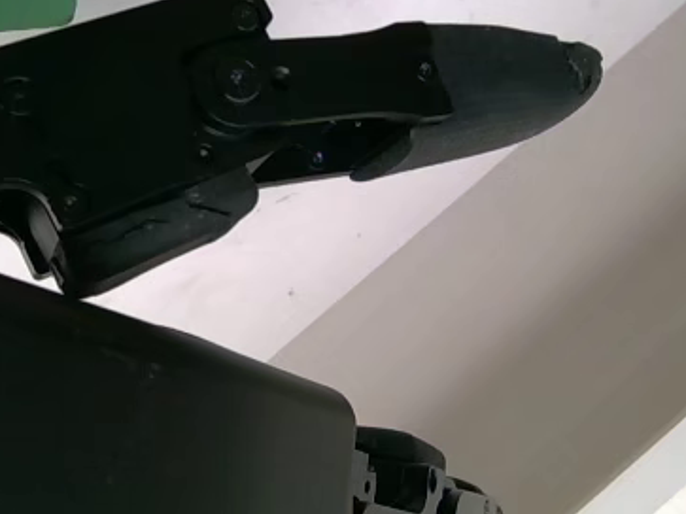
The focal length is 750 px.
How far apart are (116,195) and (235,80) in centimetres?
2.0

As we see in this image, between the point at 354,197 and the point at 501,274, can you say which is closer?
the point at 354,197

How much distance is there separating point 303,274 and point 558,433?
1.526 feet

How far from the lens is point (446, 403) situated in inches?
37.58

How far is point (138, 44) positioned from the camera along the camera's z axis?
0.085 metres

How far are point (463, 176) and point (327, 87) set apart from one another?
1.863 feet

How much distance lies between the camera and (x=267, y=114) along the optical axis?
9.0 centimetres

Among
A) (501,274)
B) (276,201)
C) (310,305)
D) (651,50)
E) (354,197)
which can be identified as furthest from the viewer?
(501,274)

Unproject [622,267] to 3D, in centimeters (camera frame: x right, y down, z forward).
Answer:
(35.2, 1.2, 96.7)

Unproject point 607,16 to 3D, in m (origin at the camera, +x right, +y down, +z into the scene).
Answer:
(0.215, -0.197, 0.608)

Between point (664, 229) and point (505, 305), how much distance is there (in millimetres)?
231

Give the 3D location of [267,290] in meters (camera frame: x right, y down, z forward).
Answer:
(-0.058, 0.025, 0.563)

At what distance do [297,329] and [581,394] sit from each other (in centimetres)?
42.3

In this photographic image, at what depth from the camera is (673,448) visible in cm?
64.9

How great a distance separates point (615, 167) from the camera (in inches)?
36.51

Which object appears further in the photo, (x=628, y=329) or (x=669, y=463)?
(x=628, y=329)

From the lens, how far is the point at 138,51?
85mm

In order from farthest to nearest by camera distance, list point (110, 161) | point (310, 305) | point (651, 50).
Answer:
point (651, 50) > point (310, 305) > point (110, 161)

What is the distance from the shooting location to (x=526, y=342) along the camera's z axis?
3.128 feet

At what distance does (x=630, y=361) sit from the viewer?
924 mm

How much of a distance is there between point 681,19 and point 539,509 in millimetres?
548

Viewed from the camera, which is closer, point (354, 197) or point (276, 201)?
point (276, 201)

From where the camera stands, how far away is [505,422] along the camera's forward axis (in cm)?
91.9
